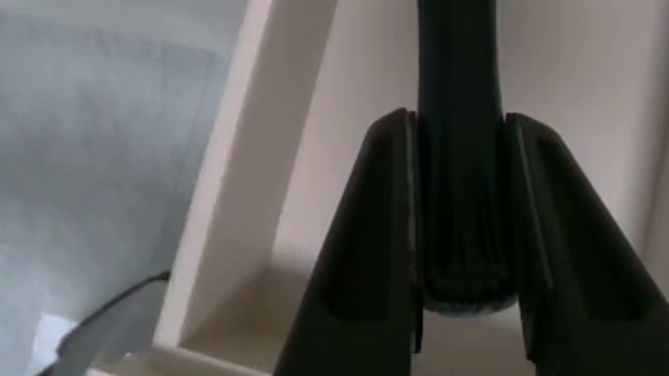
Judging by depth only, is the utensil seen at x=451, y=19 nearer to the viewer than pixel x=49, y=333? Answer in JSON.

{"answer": true}

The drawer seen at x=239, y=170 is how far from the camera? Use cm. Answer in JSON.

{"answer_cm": 47.3}

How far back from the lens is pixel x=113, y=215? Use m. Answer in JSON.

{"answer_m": 1.117}

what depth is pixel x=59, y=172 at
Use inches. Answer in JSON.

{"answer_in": 45.3}

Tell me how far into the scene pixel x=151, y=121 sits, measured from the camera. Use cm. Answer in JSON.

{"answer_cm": 111.5}

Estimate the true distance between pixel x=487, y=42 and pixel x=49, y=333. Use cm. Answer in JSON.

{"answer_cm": 114.7}

